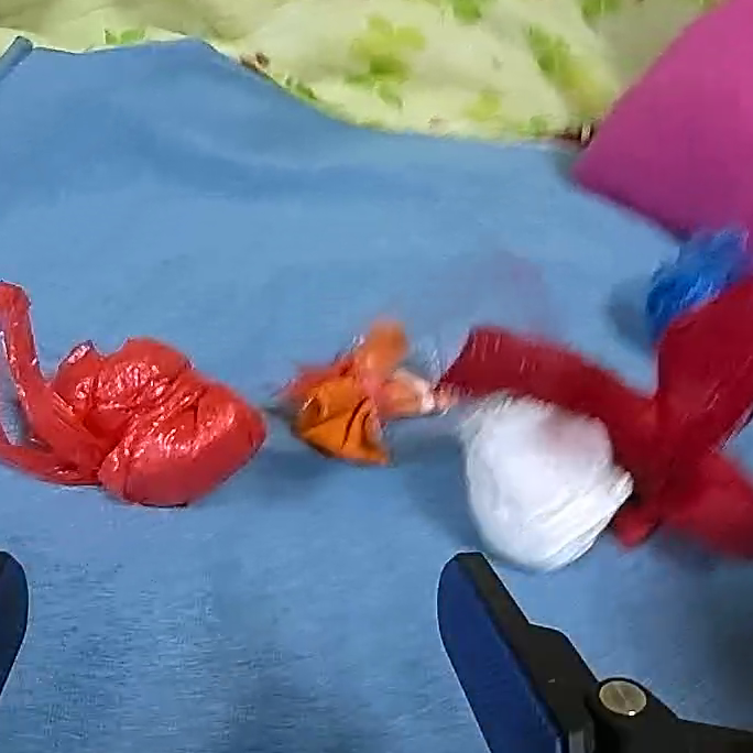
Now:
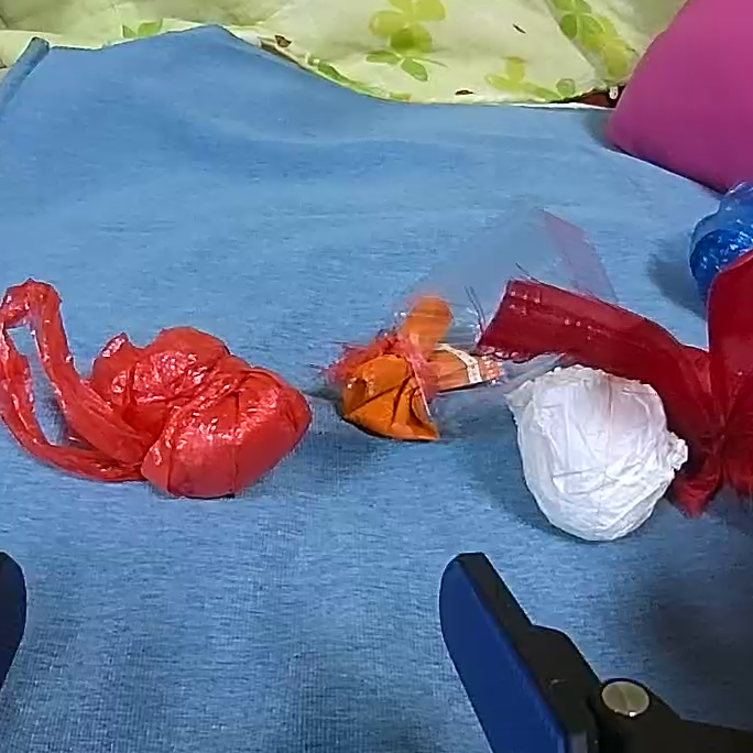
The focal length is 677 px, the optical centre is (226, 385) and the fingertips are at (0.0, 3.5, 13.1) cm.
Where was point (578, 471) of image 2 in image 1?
[522, 500]
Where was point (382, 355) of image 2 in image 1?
[338, 377]
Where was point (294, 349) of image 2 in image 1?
[251, 366]
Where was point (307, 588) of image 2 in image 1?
[254, 598]
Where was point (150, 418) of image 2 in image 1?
[109, 425]
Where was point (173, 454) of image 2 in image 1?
[130, 461]
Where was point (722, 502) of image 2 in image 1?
[661, 538]
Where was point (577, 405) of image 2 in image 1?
[525, 437]
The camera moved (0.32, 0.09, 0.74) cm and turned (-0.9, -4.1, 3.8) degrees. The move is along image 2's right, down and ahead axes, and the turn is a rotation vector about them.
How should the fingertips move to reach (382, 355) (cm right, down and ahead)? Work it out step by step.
In image 1: (338, 377)
Lens distortion: small
With the camera's turn undone = (338, 377) rotated by (0.9, 4.1, -3.8) degrees = (387, 357)
Parallax in x = 387 − 382 = 5 px, too small to triangulate
Depth by eye ≈ 26.4 cm
Right of the camera = (x − centre x) × depth ÷ focal length = (382 − 226) × 26.4 ÷ 677 = 6.1 cm
Down from the camera = (y − centre y) × depth ÷ focal length = (355 − 385) × 26.4 ÷ 677 = -1.2 cm
Offset = (right, down, depth) − fingertips = (6.1, -1.2, 26.4) − (0.0, 3.5, 13.1) = (6.1, -4.7, 13.3) cm
Between the fingers? no
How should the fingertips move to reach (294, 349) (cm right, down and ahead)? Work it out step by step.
In image 1: (251, 366)
Lens distortion: small
With the camera's turn undone = (251, 366) rotated by (0.9, 4.1, -3.8) degrees = (298, 352)
Parallax in x = 298 − 294 = 4 px, too small to triangulate
Depth by eye ≈ 31.1 cm
Right of the camera = (x − centre x) × depth ÷ focal length = (294 − 226) × 31.1 ÷ 677 = 3.1 cm
Down from the camera = (y − centre y) × depth ÷ focal length = (349 − 385) × 31.1 ÷ 677 = -1.7 cm
Offset = (right, down, depth) − fingertips = (3.1, -1.7, 31.1) − (0.0, 3.5, 13.1) = (3.1, -5.2, 18.0) cm
Between the fingers? no
